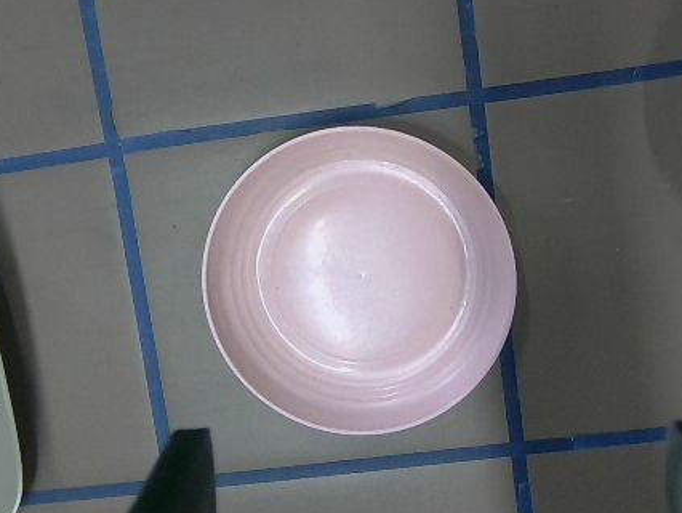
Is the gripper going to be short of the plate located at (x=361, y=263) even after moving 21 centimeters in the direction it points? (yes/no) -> Yes
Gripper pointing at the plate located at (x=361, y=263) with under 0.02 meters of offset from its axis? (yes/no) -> No
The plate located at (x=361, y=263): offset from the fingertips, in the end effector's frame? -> Left by 2.6 centimeters; down by 4.1 centimeters; forward by 33.5 centimeters
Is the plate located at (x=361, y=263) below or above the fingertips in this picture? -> Above
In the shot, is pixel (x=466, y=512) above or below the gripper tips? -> Below
